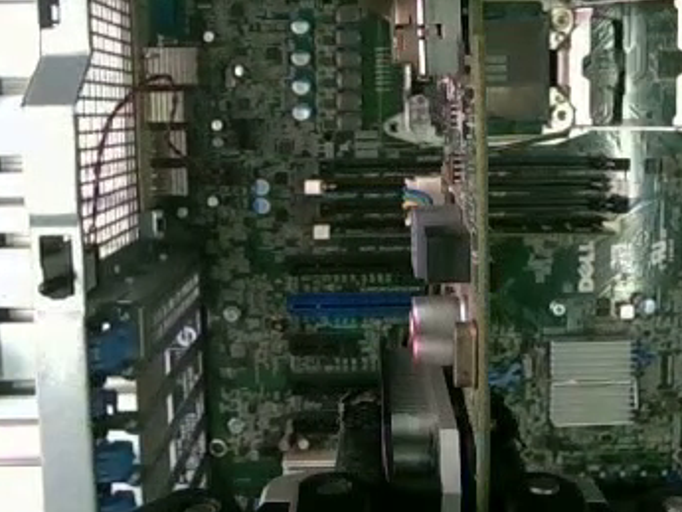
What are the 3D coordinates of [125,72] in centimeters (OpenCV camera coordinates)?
(-9.1, -7.9, 33.2)

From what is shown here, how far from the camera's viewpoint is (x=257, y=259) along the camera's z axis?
0.395 m

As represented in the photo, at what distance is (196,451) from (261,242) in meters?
0.105

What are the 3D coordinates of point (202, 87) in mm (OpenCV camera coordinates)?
(-67, -83, 380)

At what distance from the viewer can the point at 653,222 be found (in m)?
0.383

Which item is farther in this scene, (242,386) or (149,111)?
(242,386)

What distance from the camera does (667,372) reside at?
39.7cm

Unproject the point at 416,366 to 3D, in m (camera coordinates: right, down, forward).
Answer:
(0.014, 0.020, 0.143)

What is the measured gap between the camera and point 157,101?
35.3 centimetres

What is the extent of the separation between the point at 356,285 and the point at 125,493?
5.84 inches

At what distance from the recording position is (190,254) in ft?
1.242

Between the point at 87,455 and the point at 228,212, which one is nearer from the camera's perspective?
the point at 87,455

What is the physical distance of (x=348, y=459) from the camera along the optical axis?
0.420ft

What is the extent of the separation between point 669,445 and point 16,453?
1.134ft

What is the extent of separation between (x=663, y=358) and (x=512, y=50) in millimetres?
176

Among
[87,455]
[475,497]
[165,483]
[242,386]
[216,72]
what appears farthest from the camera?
[242,386]

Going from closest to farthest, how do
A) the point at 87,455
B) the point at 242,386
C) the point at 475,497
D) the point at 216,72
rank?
1. the point at 475,497
2. the point at 87,455
3. the point at 216,72
4. the point at 242,386

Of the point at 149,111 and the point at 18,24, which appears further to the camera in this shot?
the point at 18,24

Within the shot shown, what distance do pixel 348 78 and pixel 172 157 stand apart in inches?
3.62

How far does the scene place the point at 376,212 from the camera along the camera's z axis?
0.385 m

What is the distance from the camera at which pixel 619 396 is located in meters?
0.394

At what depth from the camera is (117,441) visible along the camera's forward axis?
0.294m

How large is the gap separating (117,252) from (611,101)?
0.790 ft
